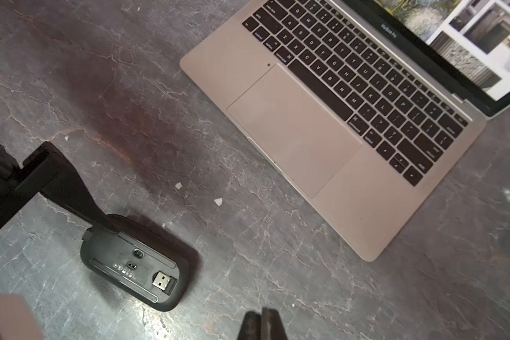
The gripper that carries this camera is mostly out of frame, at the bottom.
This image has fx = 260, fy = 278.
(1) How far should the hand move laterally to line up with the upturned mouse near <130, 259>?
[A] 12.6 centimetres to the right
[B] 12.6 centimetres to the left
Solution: B
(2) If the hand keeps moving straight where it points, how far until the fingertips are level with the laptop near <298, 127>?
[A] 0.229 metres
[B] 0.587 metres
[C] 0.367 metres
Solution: A
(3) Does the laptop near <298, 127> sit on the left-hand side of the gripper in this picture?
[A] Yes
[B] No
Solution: B
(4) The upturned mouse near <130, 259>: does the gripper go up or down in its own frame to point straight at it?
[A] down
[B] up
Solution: A
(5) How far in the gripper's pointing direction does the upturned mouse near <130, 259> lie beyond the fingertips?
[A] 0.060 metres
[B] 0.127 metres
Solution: B
